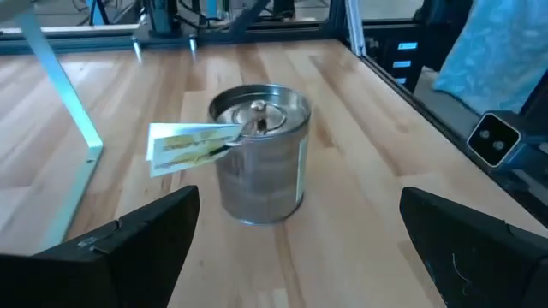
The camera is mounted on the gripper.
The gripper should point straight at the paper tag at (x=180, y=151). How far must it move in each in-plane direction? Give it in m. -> 0.061 m to the left; 0.007 m up
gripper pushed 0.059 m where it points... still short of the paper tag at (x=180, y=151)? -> No
